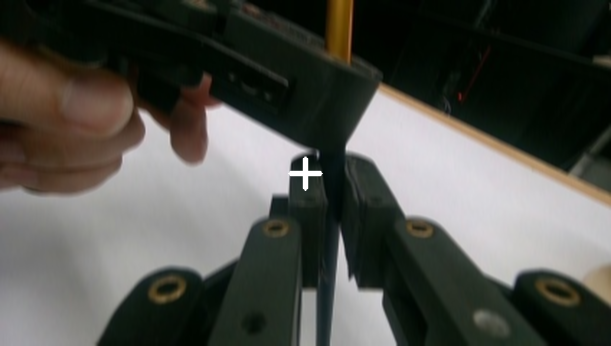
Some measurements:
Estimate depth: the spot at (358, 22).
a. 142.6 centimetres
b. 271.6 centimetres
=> a
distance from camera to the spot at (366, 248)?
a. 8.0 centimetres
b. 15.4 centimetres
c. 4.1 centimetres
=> a
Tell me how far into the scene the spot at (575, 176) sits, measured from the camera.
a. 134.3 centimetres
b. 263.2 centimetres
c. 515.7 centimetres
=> a
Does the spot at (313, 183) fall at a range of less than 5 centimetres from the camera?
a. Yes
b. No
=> b
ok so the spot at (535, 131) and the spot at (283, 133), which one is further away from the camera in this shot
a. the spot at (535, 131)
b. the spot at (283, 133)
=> a
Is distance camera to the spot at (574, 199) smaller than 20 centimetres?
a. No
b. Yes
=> a
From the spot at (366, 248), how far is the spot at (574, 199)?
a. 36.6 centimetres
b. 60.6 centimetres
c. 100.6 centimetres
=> a
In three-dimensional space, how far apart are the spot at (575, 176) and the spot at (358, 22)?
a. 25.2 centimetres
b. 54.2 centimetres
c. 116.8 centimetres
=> c
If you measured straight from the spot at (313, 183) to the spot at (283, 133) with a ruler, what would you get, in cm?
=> 1.6 centimetres
